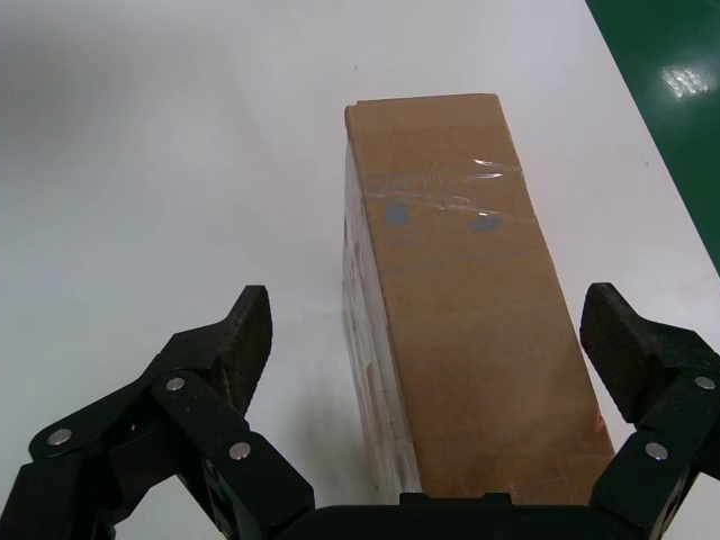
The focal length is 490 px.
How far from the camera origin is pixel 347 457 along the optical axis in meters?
0.336

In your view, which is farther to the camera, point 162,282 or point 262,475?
point 162,282

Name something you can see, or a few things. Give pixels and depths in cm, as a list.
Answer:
- box [470,315]: 13.2 cm

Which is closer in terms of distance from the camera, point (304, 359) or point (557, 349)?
point (557, 349)

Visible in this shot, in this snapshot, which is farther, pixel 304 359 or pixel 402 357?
pixel 304 359

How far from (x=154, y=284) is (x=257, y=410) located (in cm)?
12.5

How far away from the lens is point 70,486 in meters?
0.079

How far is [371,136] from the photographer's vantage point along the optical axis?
0.151 metres

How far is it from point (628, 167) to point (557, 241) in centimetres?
9.6

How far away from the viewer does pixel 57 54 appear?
45.8 centimetres

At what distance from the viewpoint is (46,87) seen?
447 mm

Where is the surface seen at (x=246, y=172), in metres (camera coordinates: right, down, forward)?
(-0.092, -0.080, 0.412)

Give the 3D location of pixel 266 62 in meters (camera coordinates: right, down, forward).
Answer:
(-0.083, -0.186, 0.447)

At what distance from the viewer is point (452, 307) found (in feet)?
0.437

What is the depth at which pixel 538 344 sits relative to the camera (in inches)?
5.07

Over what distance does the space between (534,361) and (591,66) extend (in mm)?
405

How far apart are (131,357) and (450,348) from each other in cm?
30.3

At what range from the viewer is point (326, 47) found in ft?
1.480
